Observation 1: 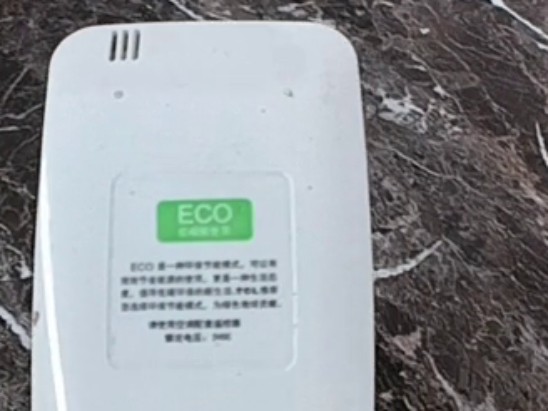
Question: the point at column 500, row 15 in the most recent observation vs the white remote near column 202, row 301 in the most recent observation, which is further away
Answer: the point at column 500, row 15 in the most recent observation

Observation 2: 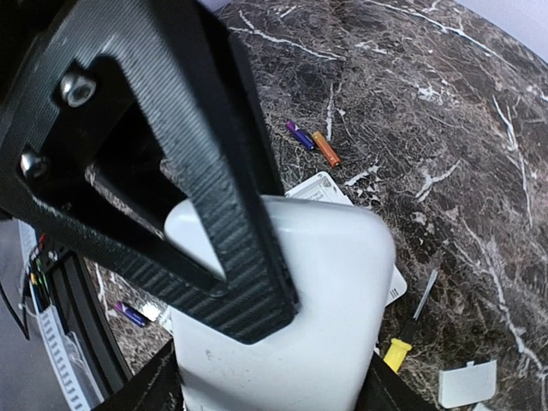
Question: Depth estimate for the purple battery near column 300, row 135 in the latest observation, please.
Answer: 300 millimetres

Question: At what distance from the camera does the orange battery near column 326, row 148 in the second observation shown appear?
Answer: 289 millimetres

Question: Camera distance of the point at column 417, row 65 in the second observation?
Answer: 313 millimetres

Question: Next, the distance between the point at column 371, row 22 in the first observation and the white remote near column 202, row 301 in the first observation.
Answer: 356 millimetres

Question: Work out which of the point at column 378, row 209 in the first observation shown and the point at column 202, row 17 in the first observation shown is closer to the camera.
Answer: the point at column 378, row 209 in the first observation shown

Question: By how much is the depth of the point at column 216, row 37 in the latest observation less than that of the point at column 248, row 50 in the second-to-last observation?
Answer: 25 millimetres

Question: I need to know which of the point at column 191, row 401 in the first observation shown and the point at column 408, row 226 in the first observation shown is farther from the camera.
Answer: the point at column 408, row 226 in the first observation shown

